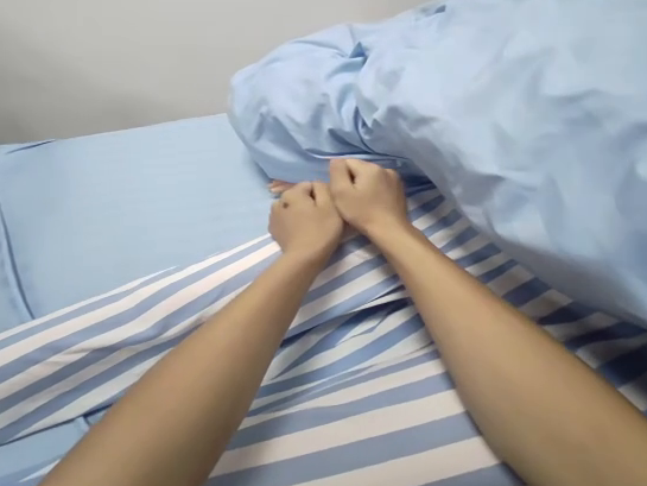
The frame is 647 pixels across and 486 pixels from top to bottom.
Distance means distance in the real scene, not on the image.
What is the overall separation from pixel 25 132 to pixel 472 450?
164.7 centimetres

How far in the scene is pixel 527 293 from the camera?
34.1 centimetres

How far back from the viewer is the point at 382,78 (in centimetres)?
31.7

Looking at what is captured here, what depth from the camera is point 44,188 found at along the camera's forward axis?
62.6cm

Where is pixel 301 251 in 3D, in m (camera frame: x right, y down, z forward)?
(-0.018, 0.007, 0.306)

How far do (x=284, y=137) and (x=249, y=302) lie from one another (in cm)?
30.8

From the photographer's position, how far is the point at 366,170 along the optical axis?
0.337m

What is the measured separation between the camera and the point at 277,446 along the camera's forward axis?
0.280 metres

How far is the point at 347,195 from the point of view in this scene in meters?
0.340

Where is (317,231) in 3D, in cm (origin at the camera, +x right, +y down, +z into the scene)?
(-0.6, -1.5, 32.7)

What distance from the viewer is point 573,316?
0.320 metres

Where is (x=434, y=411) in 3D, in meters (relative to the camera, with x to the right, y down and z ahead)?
(0.070, 0.140, 0.281)

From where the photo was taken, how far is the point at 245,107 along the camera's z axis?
1.539 feet

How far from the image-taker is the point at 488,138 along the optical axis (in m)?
0.243

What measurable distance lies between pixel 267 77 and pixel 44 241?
46.8cm
